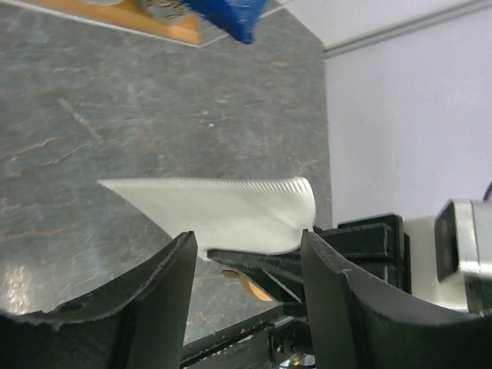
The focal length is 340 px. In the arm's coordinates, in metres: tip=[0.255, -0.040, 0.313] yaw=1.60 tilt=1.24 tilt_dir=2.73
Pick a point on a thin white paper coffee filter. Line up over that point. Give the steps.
Thin white paper coffee filter: pixel (244, 215)
Where the gripper would land: (4, 238)
Gap right in the image ≈ 0.036 m
Gap up in the image ≈ 0.011 m
Image right, in the arm's axes = (cos(yaw), sin(yaw)) = (cos(1.60), sin(1.60)) = (-0.029, 1.000)
Image up, in the arm's axes = (-sin(yaw), cos(yaw)) = (-1.000, -0.029)
Move = gap right * image right + gap up * image up = 0.036 * (-0.029, 1.000) + 0.011 * (-1.000, -0.029) = (-0.012, 0.036) m
Target = tip + move = (0.255, -0.040) + (-0.012, 0.036) = (0.243, -0.004) m
Length of the move = sqrt((-0.012)^2 + 0.036^2) = 0.038 m
Lined up to begin with (within 0.02 m)? 0.038 >= 0.02, so no
